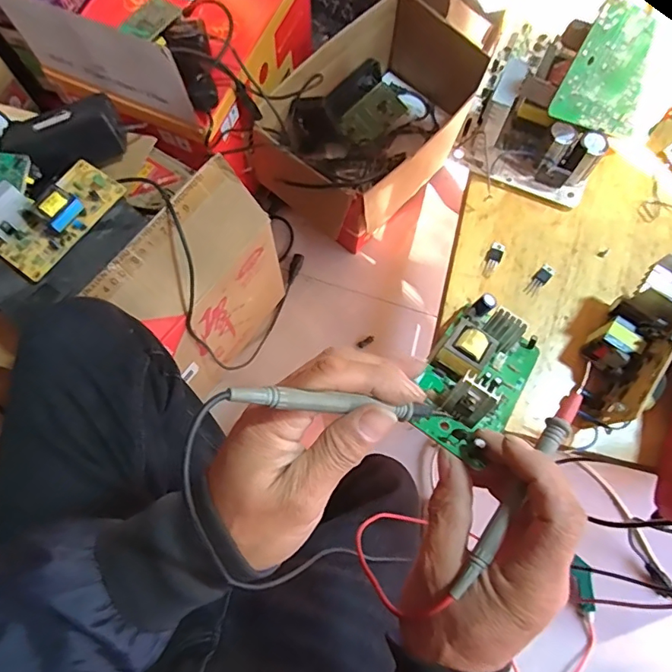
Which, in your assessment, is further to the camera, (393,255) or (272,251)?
(393,255)

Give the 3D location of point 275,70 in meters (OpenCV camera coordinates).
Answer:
(-0.107, -0.468, 0.914)

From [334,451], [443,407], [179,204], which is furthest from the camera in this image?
[179,204]

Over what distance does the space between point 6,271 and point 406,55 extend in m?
0.877

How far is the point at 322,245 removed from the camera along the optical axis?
1.006m

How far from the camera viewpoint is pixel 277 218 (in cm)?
102.3

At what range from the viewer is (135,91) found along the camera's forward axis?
742 millimetres

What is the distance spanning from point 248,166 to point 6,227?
0.445m

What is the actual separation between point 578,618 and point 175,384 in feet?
2.446

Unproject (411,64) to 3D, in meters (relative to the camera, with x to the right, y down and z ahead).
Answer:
(0.159, -0.568, 1.089)

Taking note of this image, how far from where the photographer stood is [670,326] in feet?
1.074

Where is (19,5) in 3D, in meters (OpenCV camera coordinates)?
(-0.447, -0.463, 0.734)

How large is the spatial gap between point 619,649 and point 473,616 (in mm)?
751

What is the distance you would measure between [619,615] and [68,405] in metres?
0.866

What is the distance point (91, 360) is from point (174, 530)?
0.283 metres

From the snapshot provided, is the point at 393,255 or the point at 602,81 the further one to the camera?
the point at 393,255

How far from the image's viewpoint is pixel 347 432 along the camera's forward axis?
246 mm

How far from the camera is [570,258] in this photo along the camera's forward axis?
0.392m

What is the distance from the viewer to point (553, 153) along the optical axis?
384 mm

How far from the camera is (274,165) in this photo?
852 millimetres

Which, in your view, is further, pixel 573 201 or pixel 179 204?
pixel 179 204

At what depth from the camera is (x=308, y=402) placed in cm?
23.3

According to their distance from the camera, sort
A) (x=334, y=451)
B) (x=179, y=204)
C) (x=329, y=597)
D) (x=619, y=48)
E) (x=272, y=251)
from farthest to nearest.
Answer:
1. (x=272, y=251)
2. (x=179, y=204)
3. (x=329, y=597)
4. (x=619, y=48)
5. (x=334, y=451)
